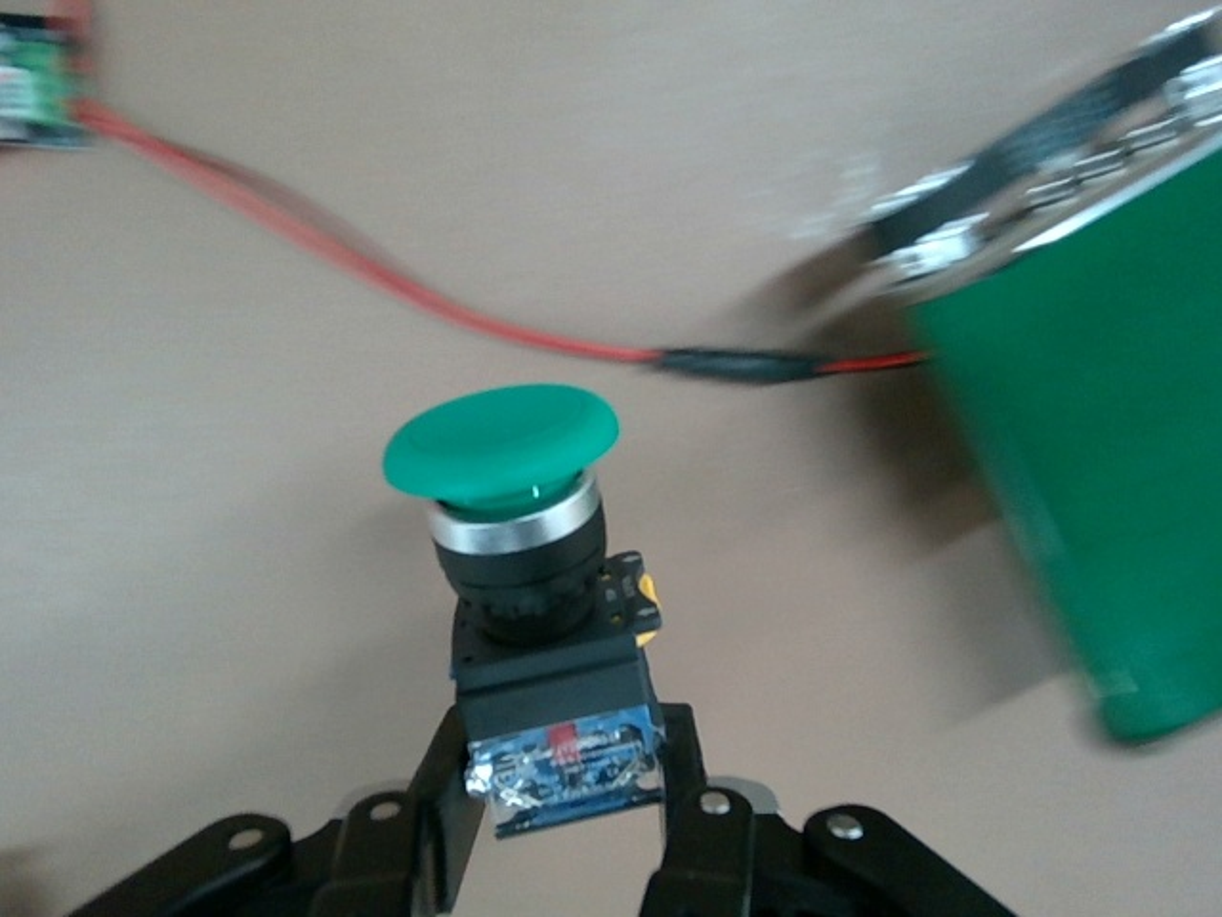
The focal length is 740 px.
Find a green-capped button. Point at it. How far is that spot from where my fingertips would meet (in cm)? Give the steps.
Where the fingertips would meet: at (570, 746), depth ≈ 16.4 cm
Green-capped button: at (499, 453), depth ≈ 11.2 cm
Forward = object depth - fingertip depth = 11.2 - 16.4 = -5.2 cm
Right of the fingertips ≈ -0.7 cm
Down from the fingertips ≈ -6.4 cm
Straight-line distance = √(forward² + right² + down²) = √((-5.2)² + (-0.7)² + (-6.4)²) = 8.3 cm
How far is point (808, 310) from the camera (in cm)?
25.3
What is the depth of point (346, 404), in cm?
25.0
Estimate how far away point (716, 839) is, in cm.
10.7
